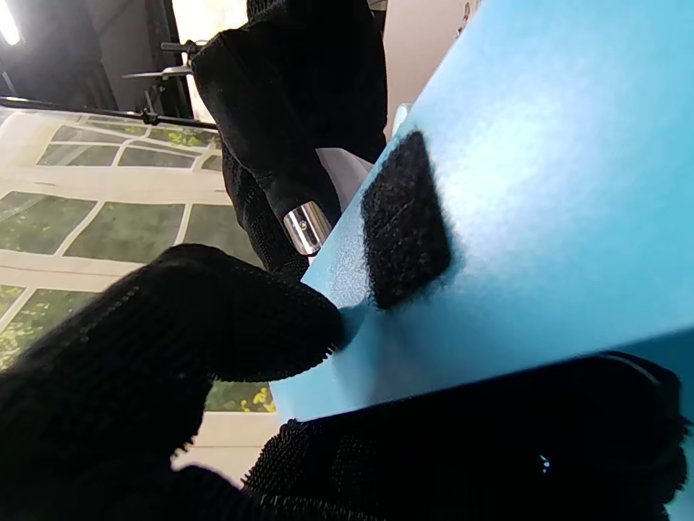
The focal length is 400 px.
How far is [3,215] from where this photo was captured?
2.290 feet

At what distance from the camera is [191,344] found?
65mm

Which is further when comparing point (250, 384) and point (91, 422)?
point (250, 384)

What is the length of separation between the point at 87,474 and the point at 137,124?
116.1 centimetres

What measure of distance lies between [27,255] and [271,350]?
74.9 centimetres

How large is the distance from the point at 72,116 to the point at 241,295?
1152mm

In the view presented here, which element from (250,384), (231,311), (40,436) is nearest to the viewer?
(40,436)

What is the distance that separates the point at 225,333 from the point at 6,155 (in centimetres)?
101.6

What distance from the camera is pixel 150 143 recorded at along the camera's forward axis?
0.991 meters

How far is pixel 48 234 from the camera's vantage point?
695 mm

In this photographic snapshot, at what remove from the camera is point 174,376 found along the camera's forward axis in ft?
0.199

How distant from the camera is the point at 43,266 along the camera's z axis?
2.100 feet

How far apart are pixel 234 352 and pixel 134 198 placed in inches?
33.98

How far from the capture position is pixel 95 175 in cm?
84.5

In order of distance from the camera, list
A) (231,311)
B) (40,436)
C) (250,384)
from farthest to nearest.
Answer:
(250,384)
(231,311)
(40,436)

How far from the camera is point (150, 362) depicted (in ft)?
0.194

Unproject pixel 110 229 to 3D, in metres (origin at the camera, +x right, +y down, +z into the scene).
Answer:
(-0.429, -0.056, 0.741)

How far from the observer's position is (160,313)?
63 millimetres

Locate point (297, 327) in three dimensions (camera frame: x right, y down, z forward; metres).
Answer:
(-0.011, 0.015, 0.087)

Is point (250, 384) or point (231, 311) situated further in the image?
point (250, 384)

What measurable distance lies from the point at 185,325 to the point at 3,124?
1.124m

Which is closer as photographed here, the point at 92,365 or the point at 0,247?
the point at 92,365

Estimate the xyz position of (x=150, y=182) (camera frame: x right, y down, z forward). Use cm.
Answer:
(-41.9, -16.5, 87.5)
